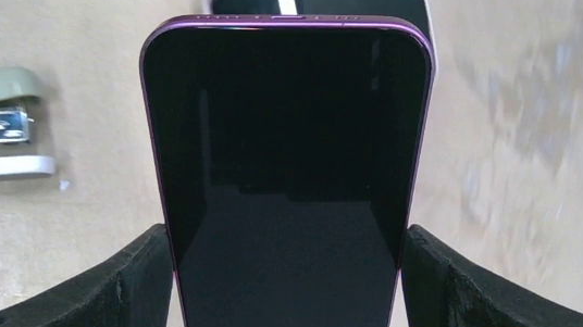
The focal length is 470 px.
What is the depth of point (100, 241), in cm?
26.0
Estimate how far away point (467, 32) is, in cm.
33.9
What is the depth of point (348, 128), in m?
0.121
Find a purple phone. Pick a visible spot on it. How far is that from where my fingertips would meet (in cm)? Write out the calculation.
Where the fingertips would meet: pixel (288, 234), depth ≈ 15.0 cm
Purple phone: pixel (286, 189), depth ≈ 13.1 cm
Ahead = object depth - fingertip depth = 13.1 - 15.0 = -1.9 cm
Right of the fingertips ≈ 0.0 cm
Down from the fingertips ≈ -1.4 cm
Total distance = sqrt(ahead^2 + right^2 + down^2) = sqrt((-1.9)^2 + 0.0^2 + (-1.4)^2) = 2.4 cm
